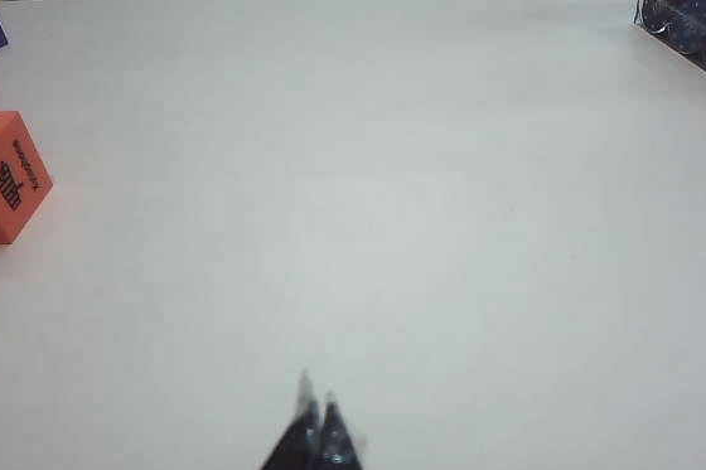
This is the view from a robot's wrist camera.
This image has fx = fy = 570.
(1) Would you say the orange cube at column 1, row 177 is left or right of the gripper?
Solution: For alignment with the orange cube at column 1, row 177, the direction of travel is left.
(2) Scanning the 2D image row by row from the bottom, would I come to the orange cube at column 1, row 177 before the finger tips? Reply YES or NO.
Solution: NO.
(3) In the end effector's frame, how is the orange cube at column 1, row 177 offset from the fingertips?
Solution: In the gripper's own frame, the offset from the fingertips to the orange cube at column 1, row 177 is 18.5 cm to the left, 6.7 cm down and 18.9 cm forward.
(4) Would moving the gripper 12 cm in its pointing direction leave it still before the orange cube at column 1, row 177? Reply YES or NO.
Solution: YES
